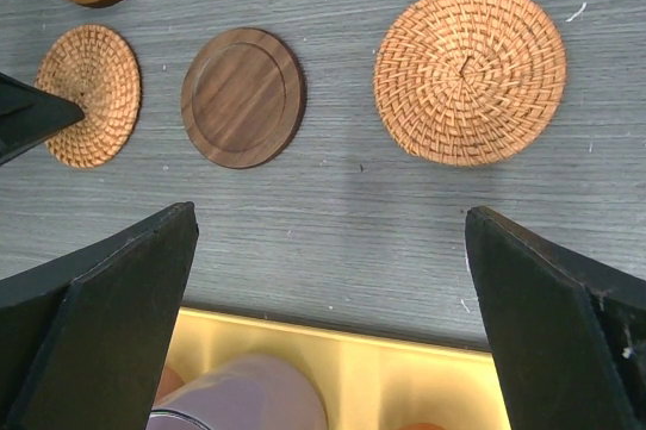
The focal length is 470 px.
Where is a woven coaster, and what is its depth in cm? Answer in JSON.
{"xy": [470, 69], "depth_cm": 24.6}
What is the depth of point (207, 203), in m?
0.31
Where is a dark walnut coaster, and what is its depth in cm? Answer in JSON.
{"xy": [242, 99], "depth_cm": 29.5}
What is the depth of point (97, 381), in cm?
9.0
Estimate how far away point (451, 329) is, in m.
0.25
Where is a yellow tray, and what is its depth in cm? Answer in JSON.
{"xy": [380, 385], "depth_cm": 26.0}
